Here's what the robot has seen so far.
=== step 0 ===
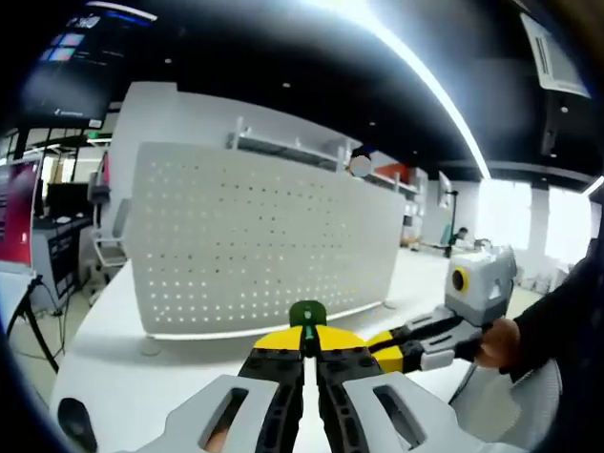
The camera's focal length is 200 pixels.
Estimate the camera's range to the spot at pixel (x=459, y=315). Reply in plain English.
Maybe 0.154m.
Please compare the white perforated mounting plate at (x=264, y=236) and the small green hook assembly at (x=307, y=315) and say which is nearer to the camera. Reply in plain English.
The small green hook assembly is the nearer one.
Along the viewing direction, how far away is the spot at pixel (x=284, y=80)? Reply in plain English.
The camera is 2.139m from the spot at pixel (x=284, y=80).
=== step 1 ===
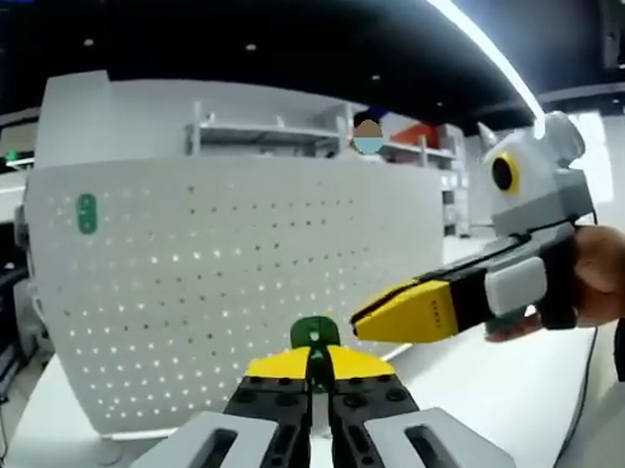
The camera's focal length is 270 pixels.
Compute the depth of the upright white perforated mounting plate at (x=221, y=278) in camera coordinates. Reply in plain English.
0.312m or so.
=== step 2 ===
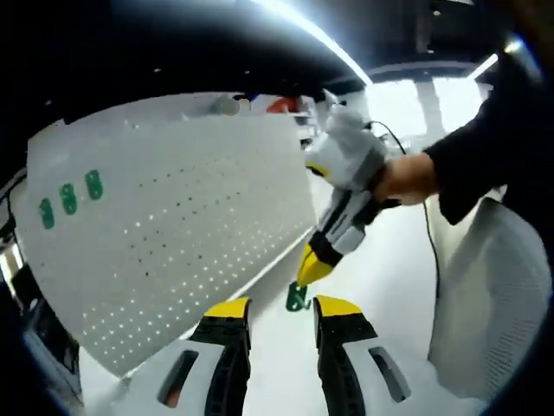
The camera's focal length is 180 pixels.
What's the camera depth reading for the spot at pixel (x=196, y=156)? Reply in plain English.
I'd say 0.298m.
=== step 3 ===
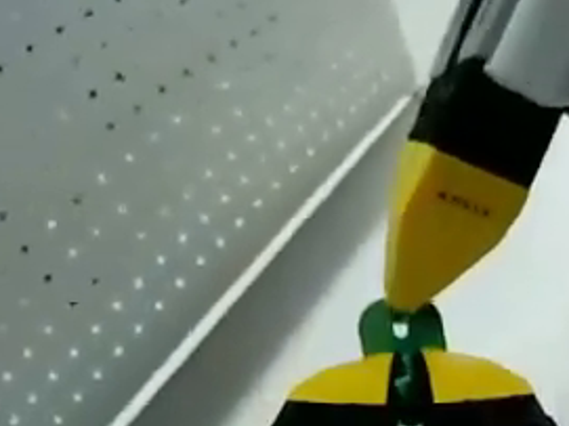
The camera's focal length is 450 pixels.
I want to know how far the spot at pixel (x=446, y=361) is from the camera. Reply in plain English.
0.095m, roughly.
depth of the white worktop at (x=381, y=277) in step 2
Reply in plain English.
The depth is 0.302m.
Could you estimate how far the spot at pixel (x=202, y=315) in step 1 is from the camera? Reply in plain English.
Close to 0.299m.
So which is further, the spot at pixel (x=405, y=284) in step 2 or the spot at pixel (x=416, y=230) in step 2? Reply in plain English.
The spot at pixel (x=416, y=230) in step 2 is deeper.
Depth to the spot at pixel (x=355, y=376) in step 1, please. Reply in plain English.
I'd estimate 0.079m.
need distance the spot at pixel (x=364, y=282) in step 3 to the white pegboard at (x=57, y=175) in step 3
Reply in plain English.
I get 0.234m.
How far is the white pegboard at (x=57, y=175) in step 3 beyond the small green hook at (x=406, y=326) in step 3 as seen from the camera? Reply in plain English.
0.162m more distance.
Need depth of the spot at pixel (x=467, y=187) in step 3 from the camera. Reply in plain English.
Roughly 0.093m from the viewpoint.
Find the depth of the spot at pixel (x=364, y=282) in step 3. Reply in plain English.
0.332m.
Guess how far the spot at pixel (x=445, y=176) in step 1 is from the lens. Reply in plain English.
The camera is 4.018m from the spot at pixel (x=445, y=176) in step 1.
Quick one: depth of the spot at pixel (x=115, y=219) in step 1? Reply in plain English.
Close to 0.240m.
